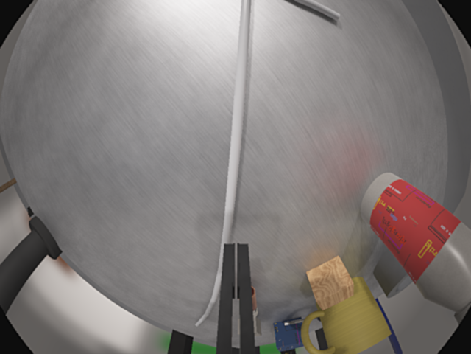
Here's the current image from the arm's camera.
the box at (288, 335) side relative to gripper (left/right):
Right
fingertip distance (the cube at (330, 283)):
0.102 meters
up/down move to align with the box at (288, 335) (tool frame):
Down 0.221 meters
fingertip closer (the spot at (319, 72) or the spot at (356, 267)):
The spot at (319, 72)
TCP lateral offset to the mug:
Right 0.128 meters
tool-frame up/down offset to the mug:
Down 0.116 meters
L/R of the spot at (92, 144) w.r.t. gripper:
Left
